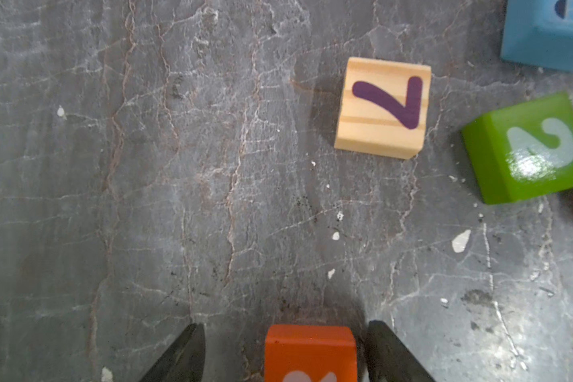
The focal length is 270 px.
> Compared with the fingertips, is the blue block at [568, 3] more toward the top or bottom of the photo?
Top.
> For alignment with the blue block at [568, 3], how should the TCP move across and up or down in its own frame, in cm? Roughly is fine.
10 cm to the right, 10 cm up.
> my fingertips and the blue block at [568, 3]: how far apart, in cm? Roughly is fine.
14 cm.
